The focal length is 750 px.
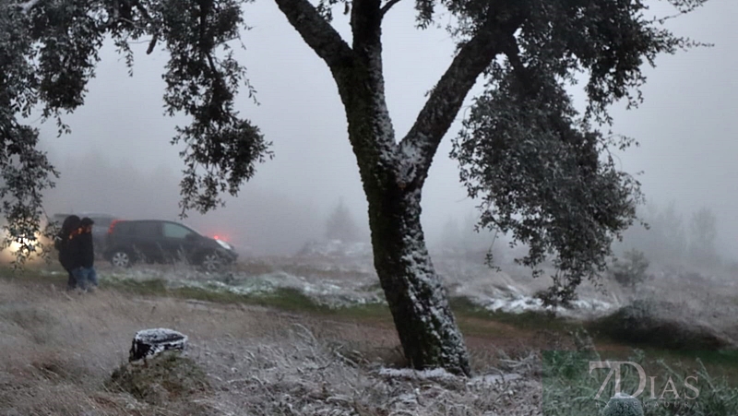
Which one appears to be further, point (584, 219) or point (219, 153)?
point (219, 153)

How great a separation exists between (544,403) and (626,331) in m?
6.91

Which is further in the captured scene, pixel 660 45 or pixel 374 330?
pixel 374 330

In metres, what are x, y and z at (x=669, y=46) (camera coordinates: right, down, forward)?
(3.92, -2.11, 9.73)

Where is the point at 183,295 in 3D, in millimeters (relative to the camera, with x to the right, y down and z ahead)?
(-3487, 1644, 13977)

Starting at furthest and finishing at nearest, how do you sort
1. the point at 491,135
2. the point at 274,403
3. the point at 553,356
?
the point at 491,135, the point at 553,356, the point at 274,403

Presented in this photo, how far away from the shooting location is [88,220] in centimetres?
1256

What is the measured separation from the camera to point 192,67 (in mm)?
11555

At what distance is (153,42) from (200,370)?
605 cm

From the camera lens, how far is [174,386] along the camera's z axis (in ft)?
22.1

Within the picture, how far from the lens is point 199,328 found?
10078 millimetres

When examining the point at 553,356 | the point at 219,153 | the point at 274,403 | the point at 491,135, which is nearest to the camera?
the point at 274,403

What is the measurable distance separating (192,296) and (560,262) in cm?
708

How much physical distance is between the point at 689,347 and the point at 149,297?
28.9 feet

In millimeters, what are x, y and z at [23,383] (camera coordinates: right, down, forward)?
(-3240, 1644, 6988)

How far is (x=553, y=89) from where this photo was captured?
9766 mm

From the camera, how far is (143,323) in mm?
10438

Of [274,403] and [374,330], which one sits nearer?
[274,403]

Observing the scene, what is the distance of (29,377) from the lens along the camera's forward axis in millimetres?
7188

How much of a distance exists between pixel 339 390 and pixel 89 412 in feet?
6.64

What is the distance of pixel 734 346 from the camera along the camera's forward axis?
34.6 ft

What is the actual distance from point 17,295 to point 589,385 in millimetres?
9478

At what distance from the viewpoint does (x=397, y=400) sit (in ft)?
20.8
